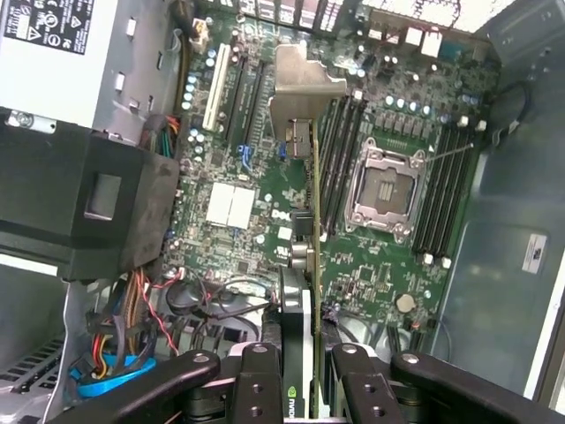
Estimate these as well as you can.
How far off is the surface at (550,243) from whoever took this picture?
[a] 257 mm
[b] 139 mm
a
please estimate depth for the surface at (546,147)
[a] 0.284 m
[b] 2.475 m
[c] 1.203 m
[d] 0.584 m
a
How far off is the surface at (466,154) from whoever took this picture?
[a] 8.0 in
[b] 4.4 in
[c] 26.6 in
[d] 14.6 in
d
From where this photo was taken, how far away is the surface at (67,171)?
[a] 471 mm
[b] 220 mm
b
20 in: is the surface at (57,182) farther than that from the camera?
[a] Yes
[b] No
b
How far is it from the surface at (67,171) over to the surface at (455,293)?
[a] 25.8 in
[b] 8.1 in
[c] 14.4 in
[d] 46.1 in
c
